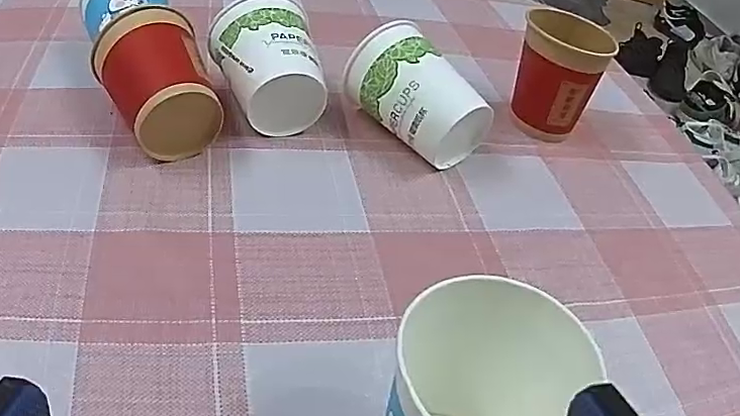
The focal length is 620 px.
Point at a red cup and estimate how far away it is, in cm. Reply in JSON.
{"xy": [146, 56], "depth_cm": 36.1}
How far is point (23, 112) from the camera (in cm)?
40.2
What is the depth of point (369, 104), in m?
0.409
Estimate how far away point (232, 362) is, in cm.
27.4
